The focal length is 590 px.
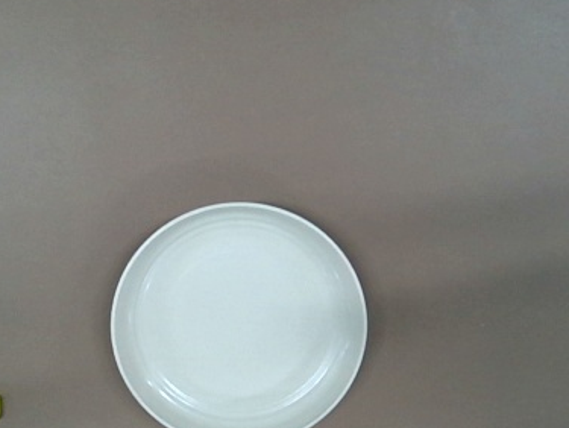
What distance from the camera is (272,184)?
1.519 feet

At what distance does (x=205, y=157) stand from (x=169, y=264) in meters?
0.089

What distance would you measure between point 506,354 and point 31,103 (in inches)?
16.93

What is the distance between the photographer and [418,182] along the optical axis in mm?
472

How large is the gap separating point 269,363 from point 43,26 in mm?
316

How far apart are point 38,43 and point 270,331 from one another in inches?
11.30

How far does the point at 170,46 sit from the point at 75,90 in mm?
81

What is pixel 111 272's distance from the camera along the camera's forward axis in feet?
1.510

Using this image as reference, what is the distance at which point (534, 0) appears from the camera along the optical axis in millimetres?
464

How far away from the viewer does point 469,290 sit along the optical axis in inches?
19.10

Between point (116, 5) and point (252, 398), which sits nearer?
point (116, 5)

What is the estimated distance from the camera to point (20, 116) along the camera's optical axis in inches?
17.35

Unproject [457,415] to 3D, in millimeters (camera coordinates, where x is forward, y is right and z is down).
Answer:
(496, 144, 169)

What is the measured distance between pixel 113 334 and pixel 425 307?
0.823 feet

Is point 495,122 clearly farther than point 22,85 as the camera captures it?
Yes

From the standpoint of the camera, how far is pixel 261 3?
1.467 ft

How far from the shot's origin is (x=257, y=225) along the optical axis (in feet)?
1.502

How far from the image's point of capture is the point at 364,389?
48.7 cm

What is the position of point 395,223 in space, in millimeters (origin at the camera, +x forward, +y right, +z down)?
(474, 86, 8)

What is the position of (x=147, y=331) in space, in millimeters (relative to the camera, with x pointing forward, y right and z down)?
(462, -110, 95)
